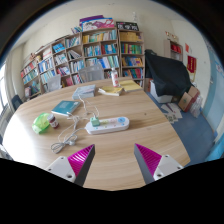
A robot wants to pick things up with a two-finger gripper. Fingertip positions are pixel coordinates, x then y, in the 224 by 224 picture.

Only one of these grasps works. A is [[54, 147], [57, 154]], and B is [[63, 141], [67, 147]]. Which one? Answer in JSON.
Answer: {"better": "B", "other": "finger_hits_object"}

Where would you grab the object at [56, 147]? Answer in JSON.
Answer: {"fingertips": [[64, 140], [68, 147]]}

